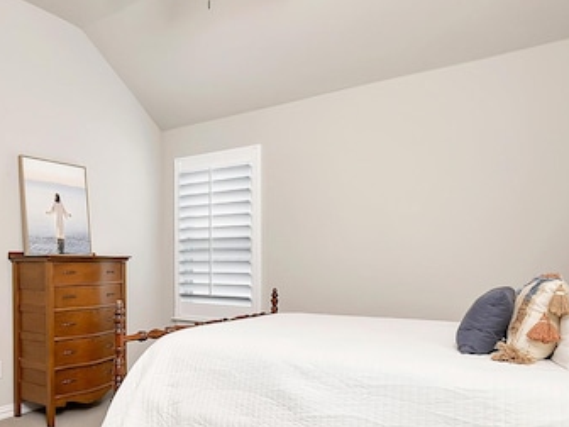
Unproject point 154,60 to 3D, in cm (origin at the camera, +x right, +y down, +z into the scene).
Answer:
(-103, -120, 408)

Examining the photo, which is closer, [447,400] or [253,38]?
[447,400]

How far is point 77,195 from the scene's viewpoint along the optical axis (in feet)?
12.6

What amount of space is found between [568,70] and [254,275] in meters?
2.33

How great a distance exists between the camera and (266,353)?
2015mm

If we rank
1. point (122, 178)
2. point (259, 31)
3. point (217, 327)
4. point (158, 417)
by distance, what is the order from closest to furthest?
point (158, 417) < point (217, 327) < point (259, 31) < point (122, 178)

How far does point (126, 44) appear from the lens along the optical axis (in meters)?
4.04

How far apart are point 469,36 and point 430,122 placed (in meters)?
0.53

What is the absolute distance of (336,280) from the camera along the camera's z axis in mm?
3810

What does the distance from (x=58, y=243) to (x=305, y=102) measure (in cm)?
210

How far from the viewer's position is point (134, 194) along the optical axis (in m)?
4.43

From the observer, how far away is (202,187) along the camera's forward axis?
176 inches

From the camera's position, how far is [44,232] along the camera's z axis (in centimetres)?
352

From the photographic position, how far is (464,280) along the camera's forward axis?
3.36m

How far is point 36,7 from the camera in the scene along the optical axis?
12.0 ft

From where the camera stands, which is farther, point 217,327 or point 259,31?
point 259,31

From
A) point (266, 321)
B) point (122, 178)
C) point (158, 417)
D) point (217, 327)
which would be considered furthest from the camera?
point (122, 178)

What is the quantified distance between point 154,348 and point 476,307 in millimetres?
1321

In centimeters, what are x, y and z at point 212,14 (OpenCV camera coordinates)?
(-50, -132, 358)

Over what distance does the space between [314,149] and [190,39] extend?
3.93 feet

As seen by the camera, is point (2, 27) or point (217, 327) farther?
point (2, 27)

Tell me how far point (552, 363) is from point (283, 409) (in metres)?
0.91

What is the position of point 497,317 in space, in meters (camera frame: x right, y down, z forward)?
(0.77, 0.39, 2.07)
